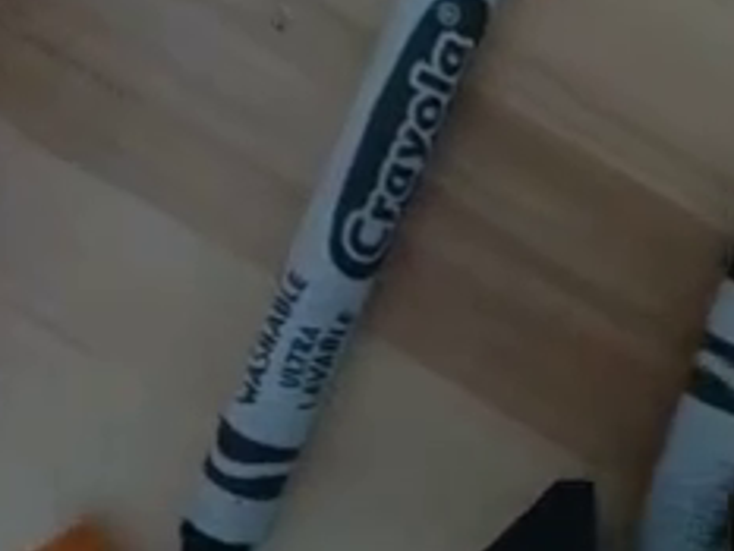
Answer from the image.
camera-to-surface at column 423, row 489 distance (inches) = 4.4
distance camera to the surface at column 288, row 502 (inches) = 4.6
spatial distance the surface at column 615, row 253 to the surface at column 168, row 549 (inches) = 2.4
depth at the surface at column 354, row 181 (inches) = 4.1
